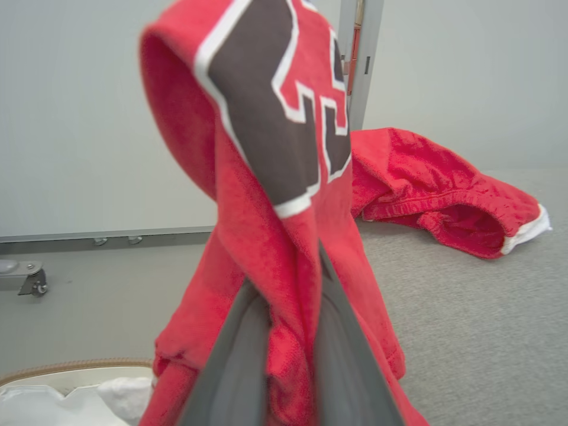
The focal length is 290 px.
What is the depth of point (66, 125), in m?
0.619
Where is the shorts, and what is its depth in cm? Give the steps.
Location: (435, 190)
Edges: (434, 236), (459, 156)
Span in the image = sqrt((459 - 434)**2 + (236 - 156)**2) = 84 px
Physical span ~ 8.9 cm
Depth = focal length * physical span / span in the image = 290 * 8.9 / 84 = 30.7 cm
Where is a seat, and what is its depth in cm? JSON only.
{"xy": [524, 325], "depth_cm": 22.5}
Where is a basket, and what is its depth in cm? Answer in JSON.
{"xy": [49, 370], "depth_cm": 39.8}
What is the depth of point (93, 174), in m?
0.687
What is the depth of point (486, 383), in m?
0.197
